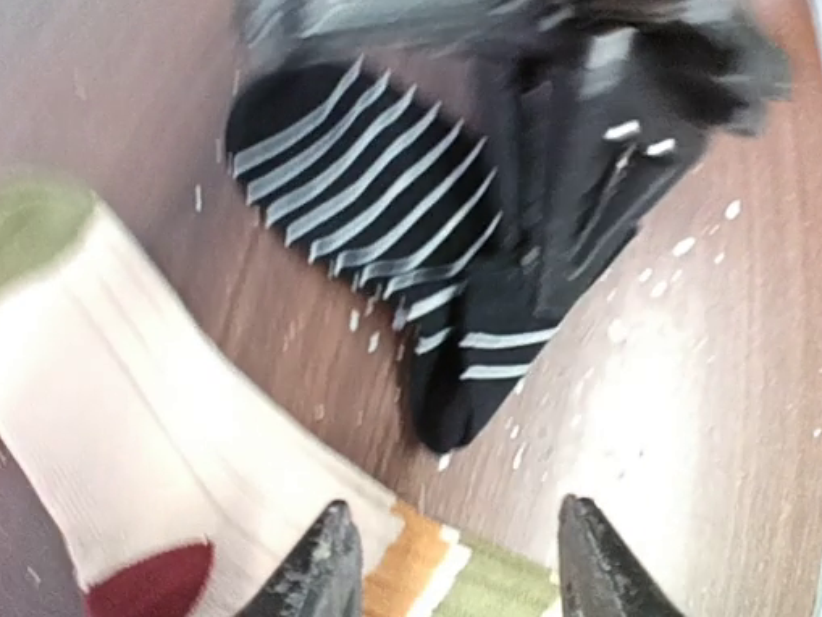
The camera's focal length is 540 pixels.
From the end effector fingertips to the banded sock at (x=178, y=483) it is 0.10m.
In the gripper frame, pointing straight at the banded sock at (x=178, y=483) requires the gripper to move down.
